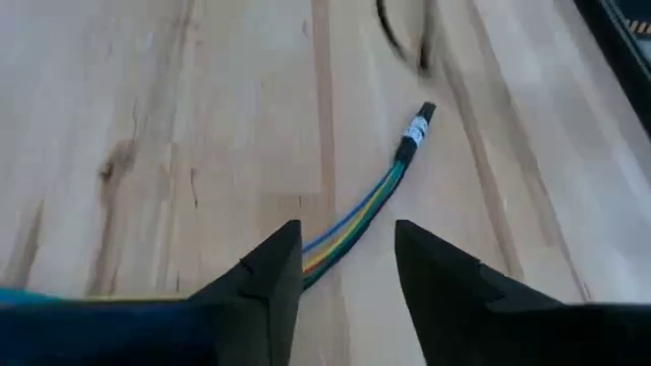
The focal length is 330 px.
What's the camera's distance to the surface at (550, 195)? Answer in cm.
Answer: 24.7 cm.
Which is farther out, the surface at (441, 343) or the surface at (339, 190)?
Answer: The surface at (339, 190).
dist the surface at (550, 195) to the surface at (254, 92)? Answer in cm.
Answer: 23.3 cm.
